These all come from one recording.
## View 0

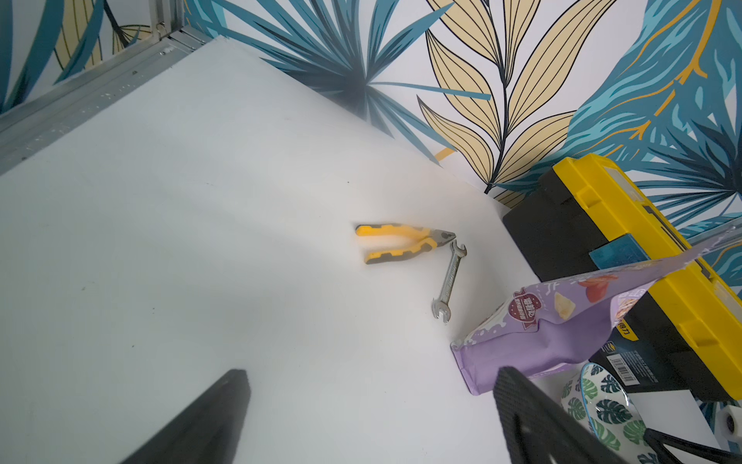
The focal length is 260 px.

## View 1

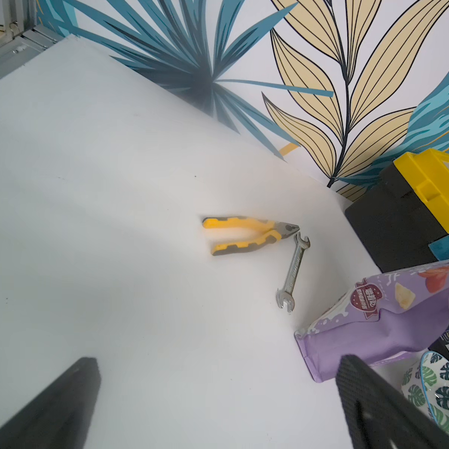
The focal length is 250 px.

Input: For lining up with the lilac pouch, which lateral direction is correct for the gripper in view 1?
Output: right
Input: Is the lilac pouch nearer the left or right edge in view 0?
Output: right
